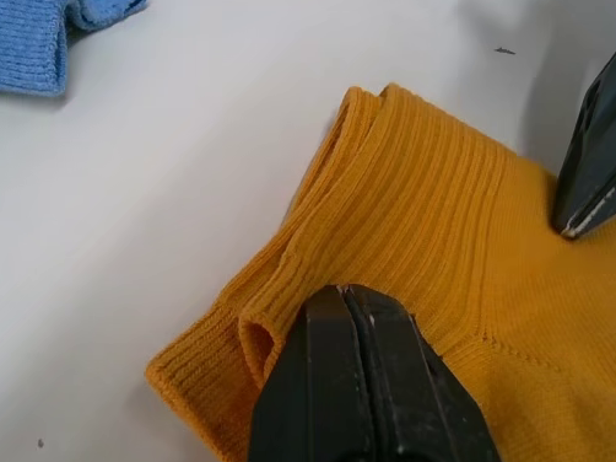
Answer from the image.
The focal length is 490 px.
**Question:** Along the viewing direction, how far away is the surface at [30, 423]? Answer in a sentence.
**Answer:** The estimated depth of the surface at [30, 423] from the camera is 9.5cm.

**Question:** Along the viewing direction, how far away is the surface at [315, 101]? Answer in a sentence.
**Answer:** The estimated depth of the surface at [315, 101] from the camera is 15.2cm.

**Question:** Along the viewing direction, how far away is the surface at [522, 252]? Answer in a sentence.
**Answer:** The estimated depth of the surface at [522, 252] from the camera is 12.0cm.

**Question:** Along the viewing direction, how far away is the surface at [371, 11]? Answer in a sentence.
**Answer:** The estimated depth of the surface at [371, 11] from the camera is 18.1cm.

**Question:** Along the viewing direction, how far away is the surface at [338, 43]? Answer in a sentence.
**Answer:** The estimated depth of the surface at [338, 43] from the camera is 16.8cm.

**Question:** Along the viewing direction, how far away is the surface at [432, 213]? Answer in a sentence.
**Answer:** The estimated depth of the surface at [432, 213] from the camera is 11.9cm.

